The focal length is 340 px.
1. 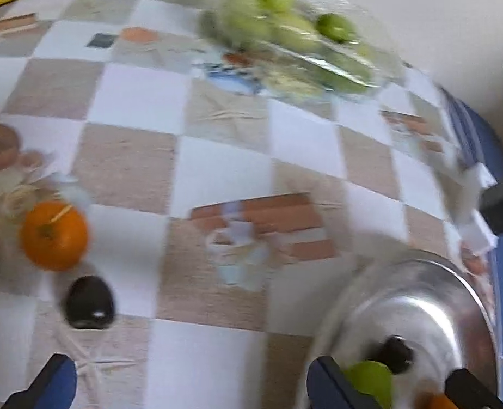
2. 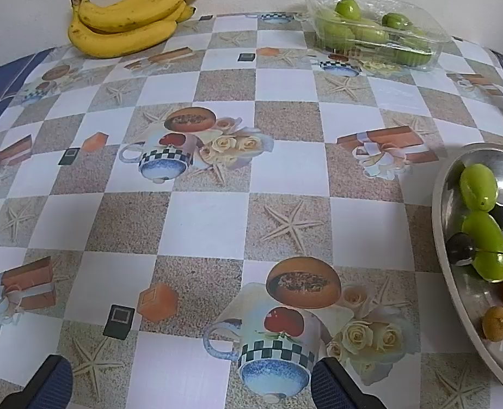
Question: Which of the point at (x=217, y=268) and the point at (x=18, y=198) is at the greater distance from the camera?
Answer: Of the pair the point at (x=217, y=268) and the point at (x=18, y=198), the one farther out is the point at (x=18, y=198).

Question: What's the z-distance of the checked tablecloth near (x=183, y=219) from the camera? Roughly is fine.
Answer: Measured from the camera, the checked tablecloth near (x=183, y=219) is 26 cm away.

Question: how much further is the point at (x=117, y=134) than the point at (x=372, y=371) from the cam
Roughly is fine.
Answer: The point at (x=117, y=134) is more remote from the camera than the point at (x=372, y=371) by 14 cm.

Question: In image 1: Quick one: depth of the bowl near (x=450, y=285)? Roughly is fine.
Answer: The camera is separated from the bowl near (x=450, y=285) by 23 cm.

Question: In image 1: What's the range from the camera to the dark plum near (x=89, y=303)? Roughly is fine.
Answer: Measured from the camera, the dark plum near (x=89, y=303) is 14 cm away.

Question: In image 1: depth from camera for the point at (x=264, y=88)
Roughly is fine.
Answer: The camera's distance to the point at (x=264, y=88) comes out to 27 cm.

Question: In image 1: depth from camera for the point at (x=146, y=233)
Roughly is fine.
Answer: Measured from the camera, the point at (x=146, y=233) is 19 cm away.

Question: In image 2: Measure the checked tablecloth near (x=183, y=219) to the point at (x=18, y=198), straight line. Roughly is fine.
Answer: A string stretched from the checked tablecloth near (x=183, y=219) to the point at (x=18, y=198) would measure 19 cm.

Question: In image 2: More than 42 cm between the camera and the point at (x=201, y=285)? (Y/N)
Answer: N

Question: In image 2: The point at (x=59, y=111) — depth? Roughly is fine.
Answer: The estimated depth of the point at (x=59, y=111) from the camera is 37 cm.

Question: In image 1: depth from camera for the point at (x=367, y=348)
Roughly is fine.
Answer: Measured from the camera, the point at (x=367, y=348) is 21 cm away.

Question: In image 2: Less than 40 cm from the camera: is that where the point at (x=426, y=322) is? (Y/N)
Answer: Y

